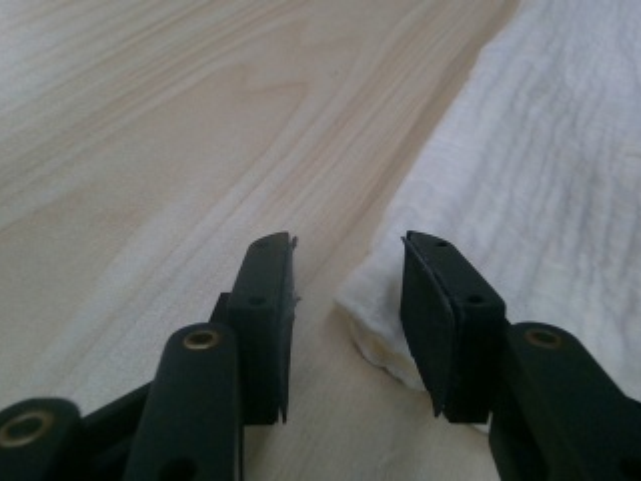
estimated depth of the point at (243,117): 0.147 metres
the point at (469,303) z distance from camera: 0.072 metres
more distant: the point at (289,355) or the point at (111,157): The point at (111,157)
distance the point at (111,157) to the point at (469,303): 0.108 metres
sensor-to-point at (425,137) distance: 0.165 metres
